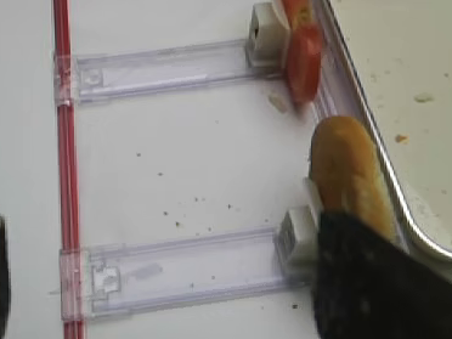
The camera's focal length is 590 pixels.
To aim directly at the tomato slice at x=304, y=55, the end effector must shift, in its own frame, down.
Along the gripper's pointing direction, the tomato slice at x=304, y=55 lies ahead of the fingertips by 229 mm.
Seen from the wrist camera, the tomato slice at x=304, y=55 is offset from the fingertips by 86 mm to the right.
